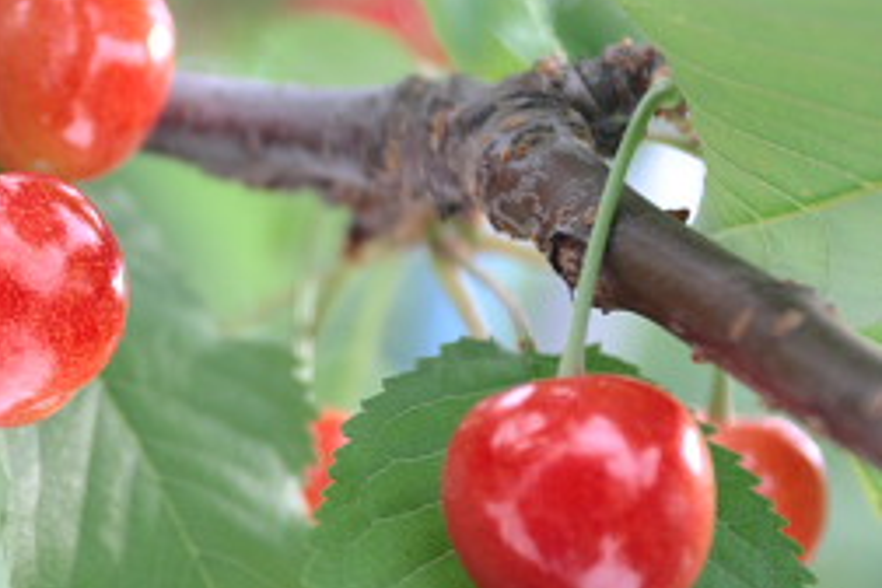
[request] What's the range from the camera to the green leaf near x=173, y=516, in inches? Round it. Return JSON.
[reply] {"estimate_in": 11}
